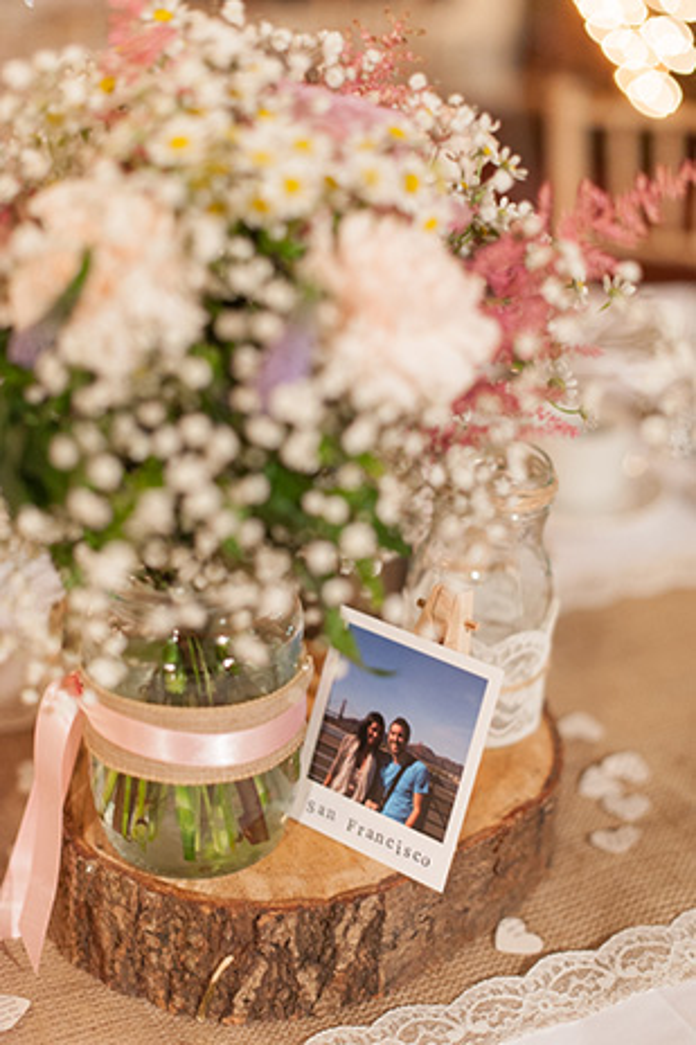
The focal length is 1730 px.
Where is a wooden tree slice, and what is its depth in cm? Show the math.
Position in the image: (300, 904)
Edge pixels: (66, 953), (548, 854)
Size in the image = √((548 - 66)² + (953 - 854)²) = 492 px
True size ≈ 22.4 cm
Depth = focal length · true size / size in the image = 1730 · 22.4 / 492 = 78.8 cm
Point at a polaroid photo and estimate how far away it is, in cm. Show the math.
Position in the image: (397, 748)
Edge pixels: (386, 863), (406, 631)
Size in the image = √((406 - 386)² + (863 - 631)²) = 233 px
True size ≈ 10.8 cm
Depth = focal length · true size / size in the image = 1730 · 10.8 / 233 = 80.2 cm
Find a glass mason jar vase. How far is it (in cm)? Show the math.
Position in the image: (501, 579)
Edge pixels: (492, 451), (512, 742)
Size in the image = √((512 - 492)² + (742 - 451)²) = 292 px
True size ≈ 14.4 cm
Depth = focal length · true size / size in the image = 1730 · 14.4 / 292 = 85.3 cm
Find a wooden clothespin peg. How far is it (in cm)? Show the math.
Position in the image: (447, 618)
Edge pixels: (433, 588), (465, 651)
Size in the image = √((465 - 433)² + (651 - 588)²) = 71 px
True size ≈ 3.3 cm
Depth = focal length · true size / size in the image = 1730 · 3.3 / 71 = 80.4 cm
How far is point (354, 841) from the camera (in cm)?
80.4
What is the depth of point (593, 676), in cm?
102.9
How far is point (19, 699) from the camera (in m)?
0.971
